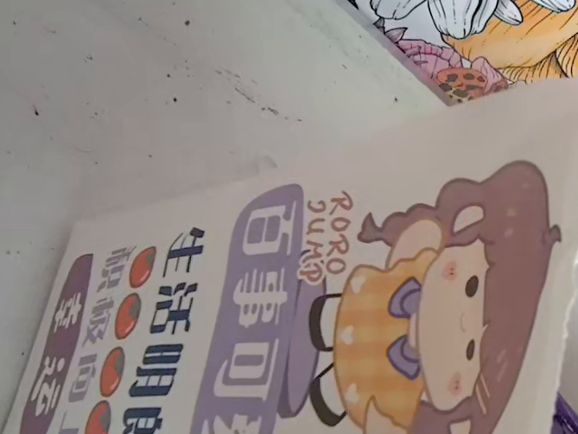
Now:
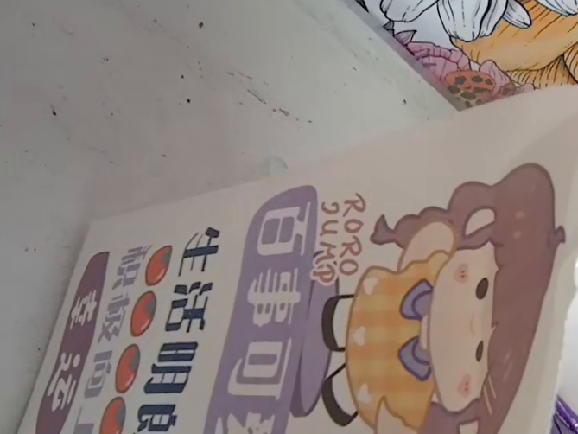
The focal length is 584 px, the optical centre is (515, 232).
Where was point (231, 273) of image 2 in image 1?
[217, 274]
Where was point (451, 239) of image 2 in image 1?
[439, 236]
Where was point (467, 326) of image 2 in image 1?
[457, 324]
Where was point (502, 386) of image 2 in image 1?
[496, 384]
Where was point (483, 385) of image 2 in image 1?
[475, 383]
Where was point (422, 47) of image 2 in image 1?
[412, 44]
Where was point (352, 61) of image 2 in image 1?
[341, 59]
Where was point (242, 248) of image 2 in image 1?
[227, 248]
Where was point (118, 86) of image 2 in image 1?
[103, 86]
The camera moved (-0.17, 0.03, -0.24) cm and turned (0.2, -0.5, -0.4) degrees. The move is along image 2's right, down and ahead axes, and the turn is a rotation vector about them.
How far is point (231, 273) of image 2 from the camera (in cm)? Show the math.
Match in image 1: (217, 274)
Lens distortion: small
With the camera's turn undone = (217, 274) rotated by (-0.2, 0.5, 0.4) degrees = (223, 274)
Disparity in x = 223 - 231 = -8 px, too small to triangulate
Depth by eye ≈ 19.3 cm
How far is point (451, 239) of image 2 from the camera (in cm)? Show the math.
Match in image 1: (439, 236)
Lens distortion: small
With the camera's turn undone = (439, 236) rotated by (-0.2, 0.5, 0.4) degrees = (444, 238)
Disparity in x = 444 - 451 = -7 px, too small to triangulate
Depth by eye ≈ 14.5 cm
